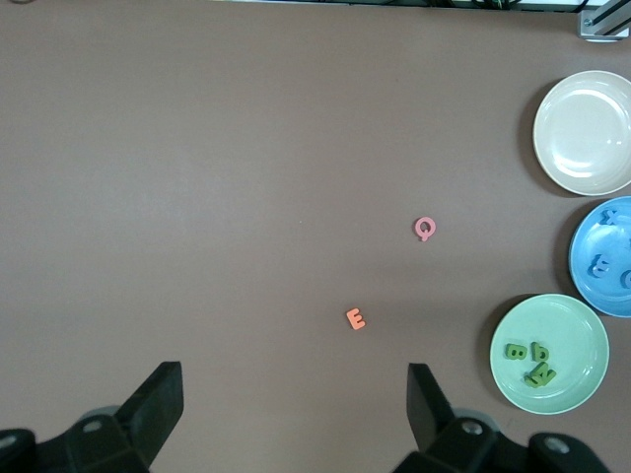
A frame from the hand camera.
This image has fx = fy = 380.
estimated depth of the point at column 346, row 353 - 62.6 centimeters.
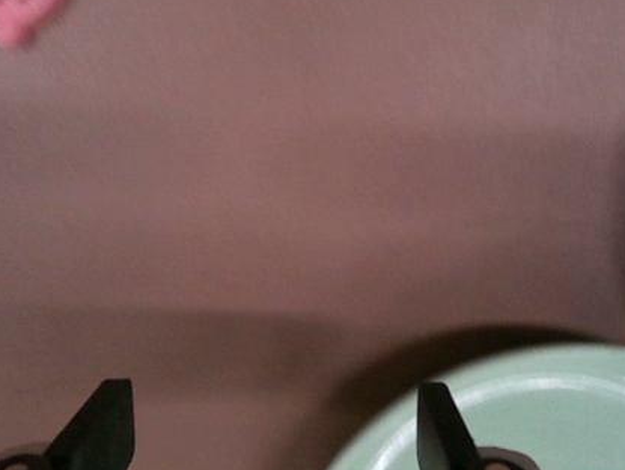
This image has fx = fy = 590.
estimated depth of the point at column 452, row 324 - 22.1 centimeters.
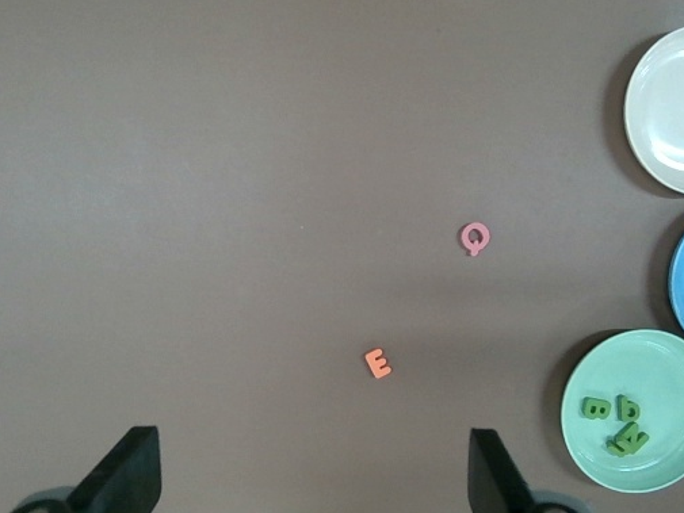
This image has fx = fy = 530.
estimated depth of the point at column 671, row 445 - 63.8 centimeters.
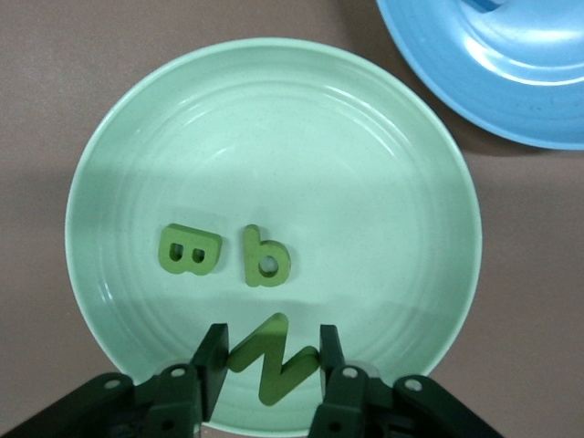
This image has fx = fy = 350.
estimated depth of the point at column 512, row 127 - 15.6 centimeters.
